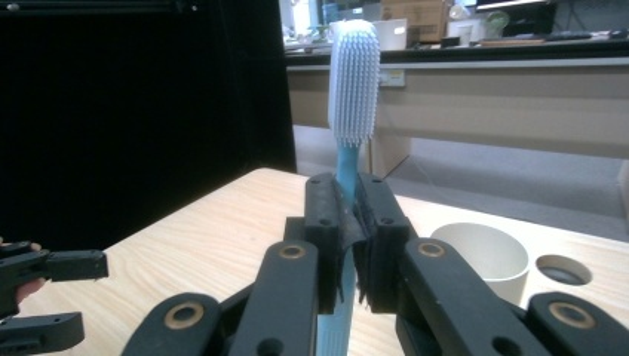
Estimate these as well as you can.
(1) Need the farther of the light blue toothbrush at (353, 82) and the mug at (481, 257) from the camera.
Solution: Measured from the camera, the farther of the light blue toothbrush at (353, 82) and the mug at (481, 257) is the mug.
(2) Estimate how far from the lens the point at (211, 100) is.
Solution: The distance between the lens and the point at (211, 100) is 1.49 m.
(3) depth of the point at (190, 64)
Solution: From the lens, the point at (190, 64) is about 1.39 m away.
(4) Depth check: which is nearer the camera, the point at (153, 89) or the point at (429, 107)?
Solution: Comparing how far the point at (153, 89) and the point at (429, 107) are from the camera, the nearer is the point at (153, 89).
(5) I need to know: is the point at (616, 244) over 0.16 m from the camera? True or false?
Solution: true
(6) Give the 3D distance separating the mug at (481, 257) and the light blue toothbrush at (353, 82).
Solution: The vector from the mug at (481, 257) to the light blue toothbrush at (353, 82) has a length of 0.26 m.
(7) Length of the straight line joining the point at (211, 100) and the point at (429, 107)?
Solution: The estimated distance from the point at (429, 107) to the point at (211, 100) is 1.06 m.
